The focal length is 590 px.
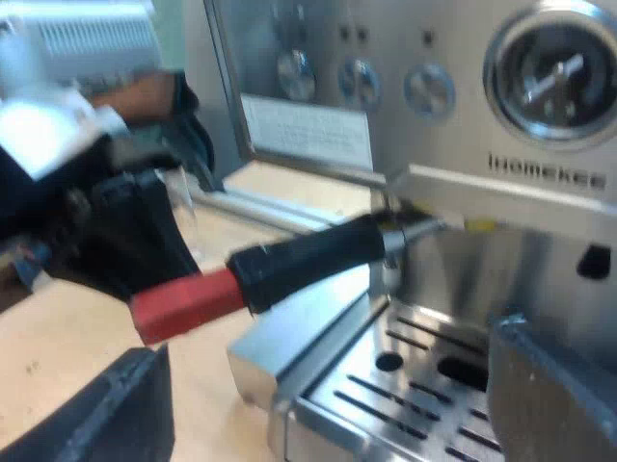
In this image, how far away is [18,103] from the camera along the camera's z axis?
24.7 cm

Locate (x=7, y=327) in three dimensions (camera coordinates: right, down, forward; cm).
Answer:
(-30.0, 8.3, 57.5)

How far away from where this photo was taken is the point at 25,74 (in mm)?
245

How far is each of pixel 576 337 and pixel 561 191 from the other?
0.639 ft

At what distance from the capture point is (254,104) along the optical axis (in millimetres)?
272

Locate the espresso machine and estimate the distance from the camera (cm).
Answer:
(540,192), 20.8 cm

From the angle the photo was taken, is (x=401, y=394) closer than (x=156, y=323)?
No

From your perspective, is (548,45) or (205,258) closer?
(548,45)

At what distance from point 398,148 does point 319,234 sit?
3.02 inches

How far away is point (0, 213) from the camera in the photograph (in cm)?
24.6

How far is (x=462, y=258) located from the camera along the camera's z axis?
15.27 inches

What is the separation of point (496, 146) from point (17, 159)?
0.189m

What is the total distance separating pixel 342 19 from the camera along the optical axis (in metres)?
0.220

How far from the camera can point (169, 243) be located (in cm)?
28.6

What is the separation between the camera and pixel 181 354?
1.684 feet

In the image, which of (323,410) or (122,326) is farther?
(122,326)

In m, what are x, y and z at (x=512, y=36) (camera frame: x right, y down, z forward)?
(0.061, -0.064, 0.185)

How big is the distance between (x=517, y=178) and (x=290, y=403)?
229 mm
